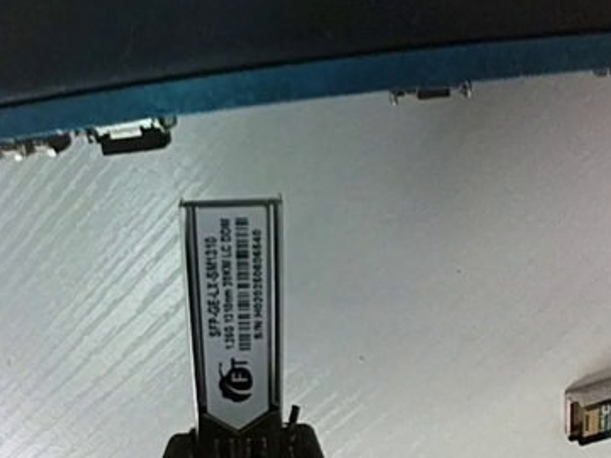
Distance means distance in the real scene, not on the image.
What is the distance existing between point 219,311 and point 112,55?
0.127 feet

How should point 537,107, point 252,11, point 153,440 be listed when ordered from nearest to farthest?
point 252,11 < point 537,107 < point 153,440

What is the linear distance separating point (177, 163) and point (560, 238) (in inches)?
3.29

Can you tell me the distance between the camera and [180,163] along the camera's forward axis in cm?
11.7

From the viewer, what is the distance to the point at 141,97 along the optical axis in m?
0.07

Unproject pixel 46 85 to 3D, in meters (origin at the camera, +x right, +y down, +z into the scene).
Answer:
(-0.034, -0.019, 0.070)

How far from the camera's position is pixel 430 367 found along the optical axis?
5.17 inches

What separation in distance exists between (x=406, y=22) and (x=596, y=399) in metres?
0.11

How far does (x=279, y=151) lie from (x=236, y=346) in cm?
4.5

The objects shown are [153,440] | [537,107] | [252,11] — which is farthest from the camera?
[153,440]

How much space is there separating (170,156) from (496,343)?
8.4cm

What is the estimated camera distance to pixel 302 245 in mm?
122

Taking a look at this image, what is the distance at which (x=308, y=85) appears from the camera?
70mm

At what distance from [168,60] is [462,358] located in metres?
0.10

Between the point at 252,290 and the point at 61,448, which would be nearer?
the point at 252,290

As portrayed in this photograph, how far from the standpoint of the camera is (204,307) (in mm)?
83

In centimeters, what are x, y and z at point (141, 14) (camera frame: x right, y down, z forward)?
(-2.0, -2.7, 6.7)

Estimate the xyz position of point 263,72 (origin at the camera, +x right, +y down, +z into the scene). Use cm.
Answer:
(-0.5, -1.9, 6.9)

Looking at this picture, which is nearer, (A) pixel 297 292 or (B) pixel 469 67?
(B) pixel 469 67

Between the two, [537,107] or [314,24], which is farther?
[537,107]

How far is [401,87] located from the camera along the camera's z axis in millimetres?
69

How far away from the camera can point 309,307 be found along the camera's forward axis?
12.7cm

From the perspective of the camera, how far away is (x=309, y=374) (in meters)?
0.13
